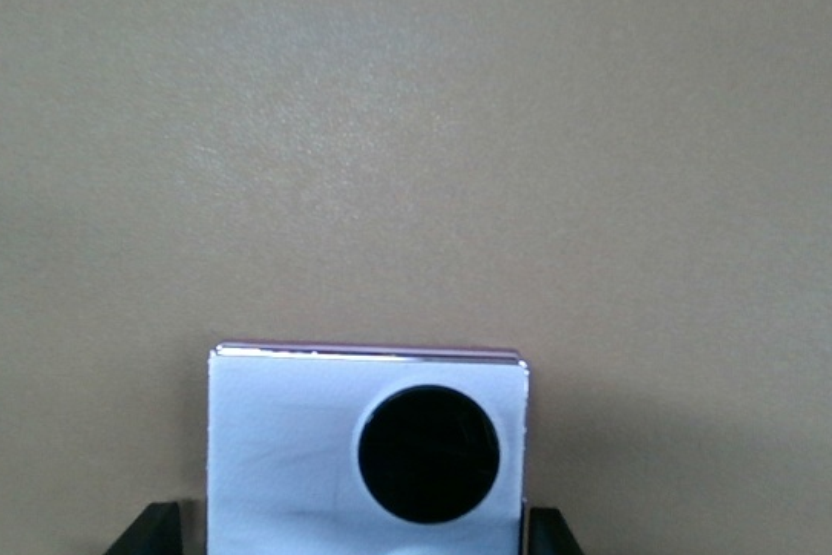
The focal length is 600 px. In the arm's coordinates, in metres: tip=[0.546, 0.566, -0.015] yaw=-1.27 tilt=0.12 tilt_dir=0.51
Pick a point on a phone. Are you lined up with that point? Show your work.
Phone: pixel (366, 465)
Going straight down, the gripper lands at: (360, 521)
Offset right in the picture ≈ 0.004 m
Offset up in the picture ≈ 0.023 m
Picture right, in the arm's axes = (cos(yaw), sin(yaw)) = (cos(-1.27), sin(-1.27)) = (0.296, -0.955)
Picture up, in the arm's axes = (-sin(yaw), cos(yaw)) = (0.955, 0.296)
Move = offset right × picture right + offset up × picture up = 0.004 × (0.296, -0.955) + 0.023 × (0.955, 0.296) = (0.023, 0.003) m
New position = tip + move = (0.546, 0.566) + (0.023, 0.003) = (0.569, 0.569) m
Length of the move = √(0.023² + 0.003²) = 0.023 m
Lined up (within 0.02 m)? 0.023 ≥ 0.02, so no
